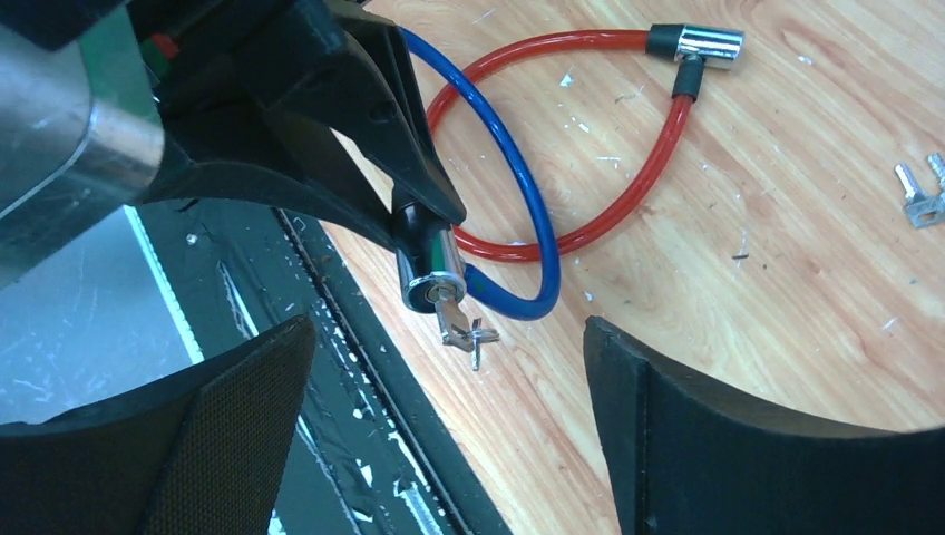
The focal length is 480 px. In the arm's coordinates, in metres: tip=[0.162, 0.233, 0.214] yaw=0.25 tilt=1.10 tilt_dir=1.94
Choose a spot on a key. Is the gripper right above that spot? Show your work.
Key: pixel (923, 208)
Where the gripper would land: (466, 333)
Error right in the picture ≈ 0.245 m
Error up in the picture ≈ 0.083 m
Picture right, in the arm's axes = (cos(yaw), sin(yaw)) = (cos(0.25), sin(0.25)) = (0.969, 0.247)
Picture up, in the arm's axes = (-sin(yaw), cos(yaw)) = (-0.247, 0.969)
Move = error right * picture right + error up * picture up = 0.245 * (0.969, 0.247) + 0.083 * (-0.247, 0.969) = (0.217, 0.141) m
New position = tip + move = (0.162, 0.233) + (0.217, 0.141) = (0.379, 0.374) m
Distance to move = sqrt(0.217^2 + 0.141^2) = 0.259 m
Lined up (within 0.02 m)? 0.259 >= 0.02, so no
